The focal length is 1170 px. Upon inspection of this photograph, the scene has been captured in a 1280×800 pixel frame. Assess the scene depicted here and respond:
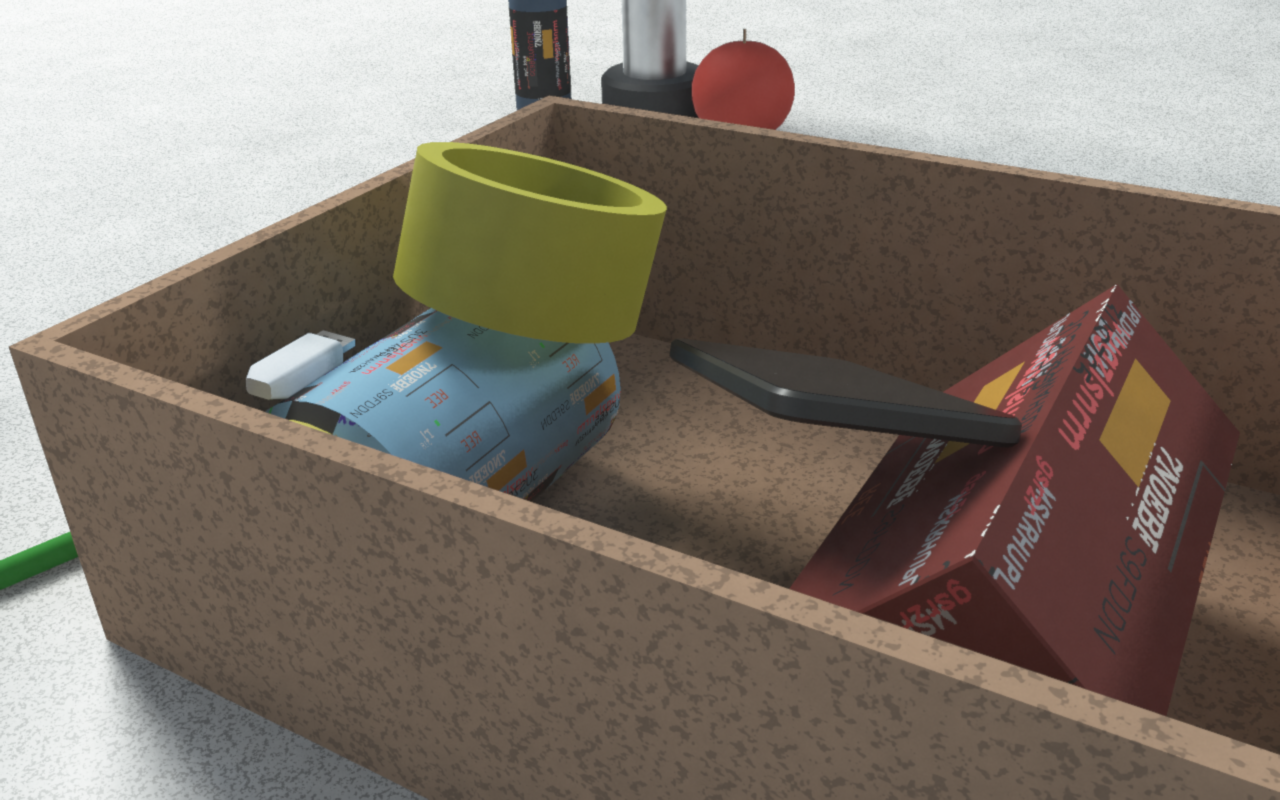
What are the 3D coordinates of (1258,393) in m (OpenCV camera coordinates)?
(0.246, -0.003, 0.466)

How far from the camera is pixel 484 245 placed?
0.398 meters

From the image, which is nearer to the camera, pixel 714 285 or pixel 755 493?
pixel 755 493

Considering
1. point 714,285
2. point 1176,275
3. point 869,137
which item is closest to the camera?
point 1176,275

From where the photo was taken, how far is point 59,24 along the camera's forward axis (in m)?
1.277

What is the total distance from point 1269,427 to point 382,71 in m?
0.846

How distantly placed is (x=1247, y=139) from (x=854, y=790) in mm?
782

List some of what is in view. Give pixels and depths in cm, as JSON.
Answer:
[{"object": "phone", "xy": [843, 394], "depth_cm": 31.6}]

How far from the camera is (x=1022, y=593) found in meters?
0.278

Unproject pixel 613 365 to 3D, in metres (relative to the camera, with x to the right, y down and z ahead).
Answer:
(-0.011, -0.014, 0.474)

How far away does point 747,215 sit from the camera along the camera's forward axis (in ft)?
1.796

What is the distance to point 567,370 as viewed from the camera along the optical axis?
1.479ft

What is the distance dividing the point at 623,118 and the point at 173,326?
242 millimetres

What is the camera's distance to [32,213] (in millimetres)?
791

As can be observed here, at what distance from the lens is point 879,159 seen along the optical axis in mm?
502

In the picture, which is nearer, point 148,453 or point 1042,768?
point 1042,768

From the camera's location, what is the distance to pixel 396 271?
16.98 inches

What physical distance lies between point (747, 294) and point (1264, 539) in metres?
0.245
